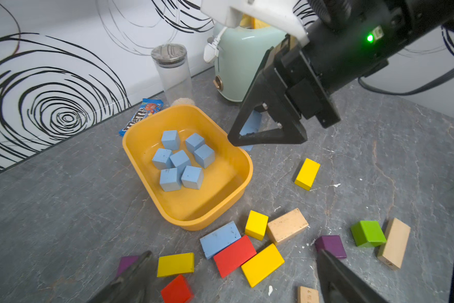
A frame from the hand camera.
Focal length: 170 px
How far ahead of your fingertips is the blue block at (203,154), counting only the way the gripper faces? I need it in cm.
25.0cm more.
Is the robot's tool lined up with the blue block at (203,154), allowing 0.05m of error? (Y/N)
N
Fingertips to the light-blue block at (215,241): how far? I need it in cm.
That's about 19.3cm.
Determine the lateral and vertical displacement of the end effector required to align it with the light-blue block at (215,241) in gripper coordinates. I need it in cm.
The gripper should go 3.1cm left and 14.5cm down.
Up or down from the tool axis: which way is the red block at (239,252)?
Go down.
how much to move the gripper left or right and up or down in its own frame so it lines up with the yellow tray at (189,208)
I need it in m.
Shift 0.083m left and 0.132m down.
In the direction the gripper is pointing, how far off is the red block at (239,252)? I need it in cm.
About 11.0cm.
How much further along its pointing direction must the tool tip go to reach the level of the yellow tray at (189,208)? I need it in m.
Around 0.177m forward.
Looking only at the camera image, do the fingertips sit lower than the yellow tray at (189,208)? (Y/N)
Y.
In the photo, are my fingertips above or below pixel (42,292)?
In the photo, the fingertips are above pixel (42,292).
